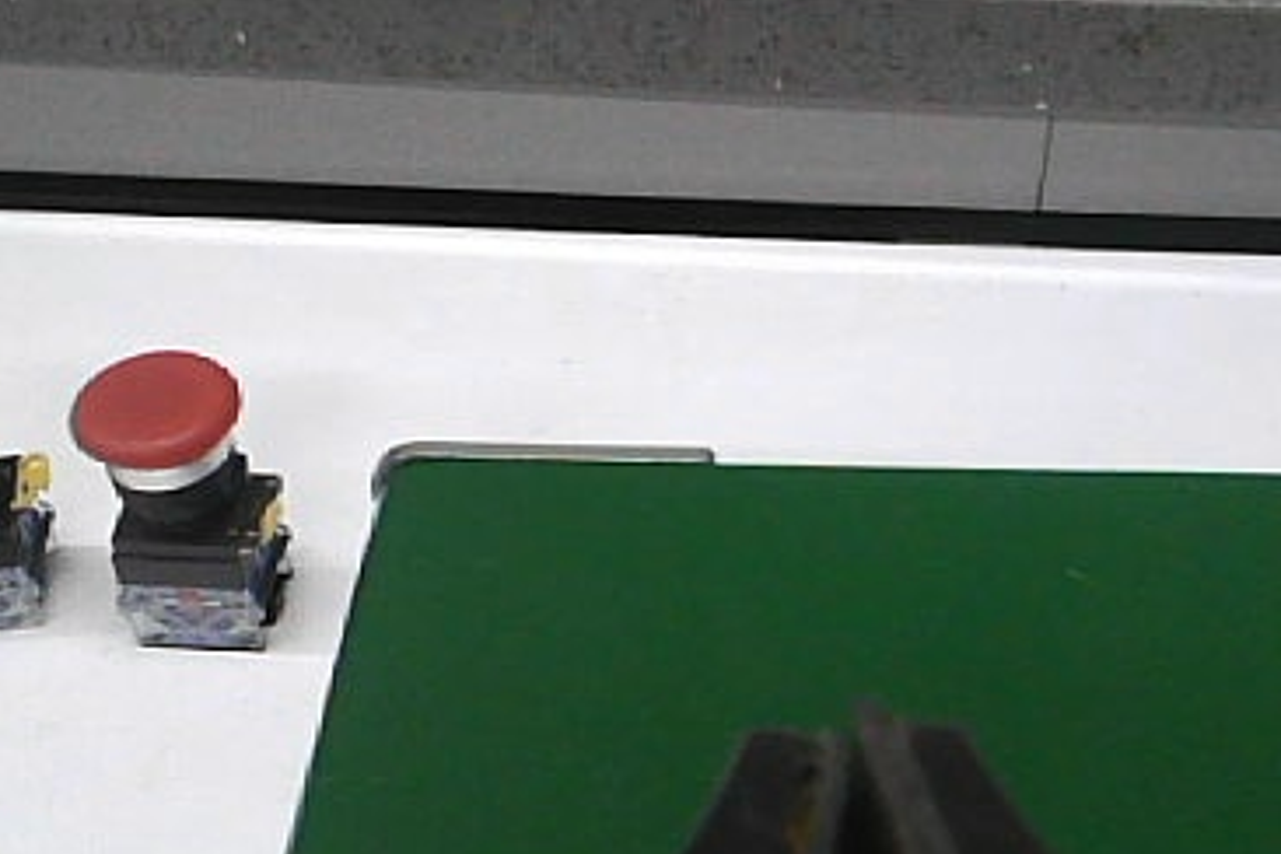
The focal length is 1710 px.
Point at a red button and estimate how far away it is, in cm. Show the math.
Pixel: (155, 411)
Edge pixels: (75, 411), (239, 411)
Apparent size = 239 − 75 = 164 px
True size ≈ 3.7 cm
Depth = focal length × true size / apparent size = 1710 × 3.7 / 164 = 38.6 cm
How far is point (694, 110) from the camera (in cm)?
55.6
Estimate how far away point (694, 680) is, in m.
0.36
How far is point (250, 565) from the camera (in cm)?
43.1
